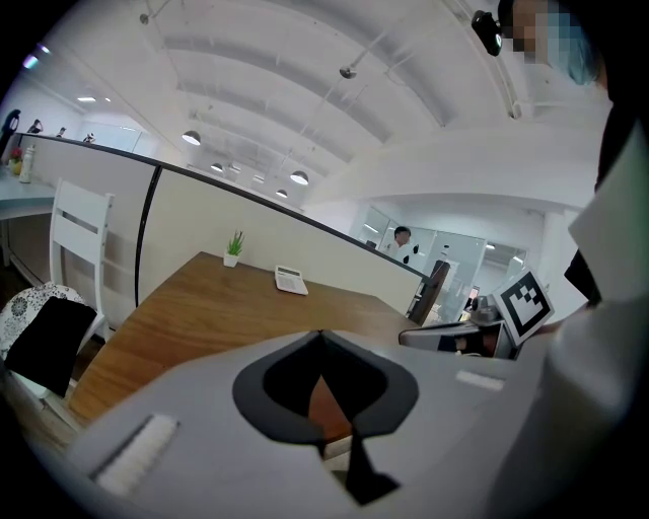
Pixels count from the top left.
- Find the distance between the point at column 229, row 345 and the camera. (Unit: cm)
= 20.7
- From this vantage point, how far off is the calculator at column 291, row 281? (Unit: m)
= 0.580
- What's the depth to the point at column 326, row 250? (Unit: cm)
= 74.2
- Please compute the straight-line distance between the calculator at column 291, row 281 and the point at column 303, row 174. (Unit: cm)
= 408.5
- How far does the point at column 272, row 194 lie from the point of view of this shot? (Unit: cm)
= 587.2
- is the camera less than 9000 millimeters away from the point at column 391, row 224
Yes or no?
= yes
